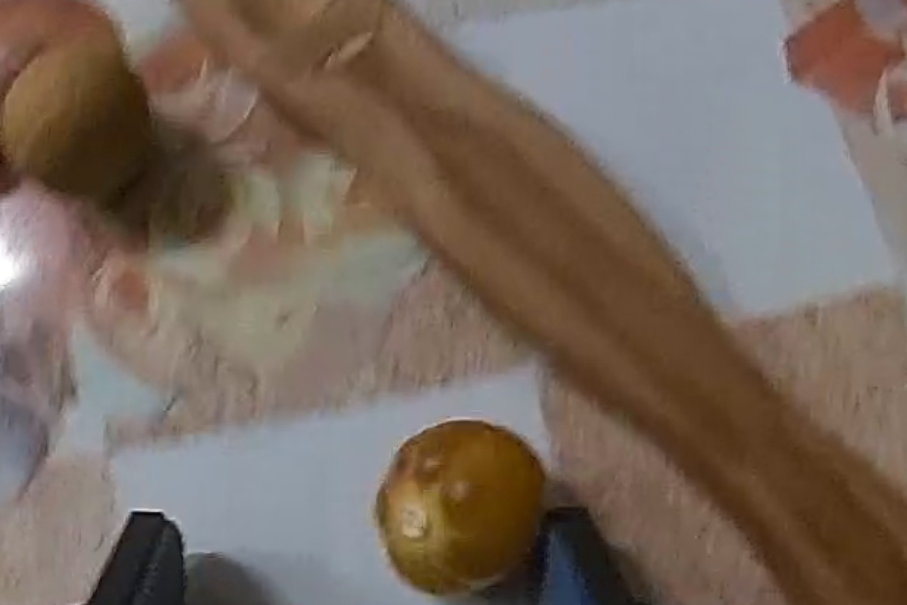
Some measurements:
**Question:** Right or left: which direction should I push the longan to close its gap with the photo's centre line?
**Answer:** right

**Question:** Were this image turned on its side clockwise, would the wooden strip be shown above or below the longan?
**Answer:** below

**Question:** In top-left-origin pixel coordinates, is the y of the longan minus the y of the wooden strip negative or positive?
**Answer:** negative

